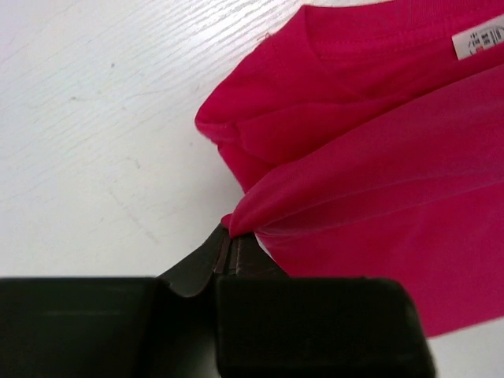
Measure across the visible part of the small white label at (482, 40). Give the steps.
Physical size ≈ 1.3 cm
Opposite edges: (476, 26), (486, 49)
Apparent size = √((486 − 476)² + (49 − 26)²) = 25 px
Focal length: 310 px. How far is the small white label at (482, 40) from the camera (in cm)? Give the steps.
Depth = focal length × physical size / apparent size = 310 × 1.3 / 25 = 16.1 cm
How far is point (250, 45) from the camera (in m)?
0.179
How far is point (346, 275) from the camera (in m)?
0.218
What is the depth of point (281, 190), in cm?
13.8
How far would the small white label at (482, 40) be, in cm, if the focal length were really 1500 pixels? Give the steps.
Depth = focal length × physical size / apparent size = 1500 × 1.3 / 25 = 78.0 cm
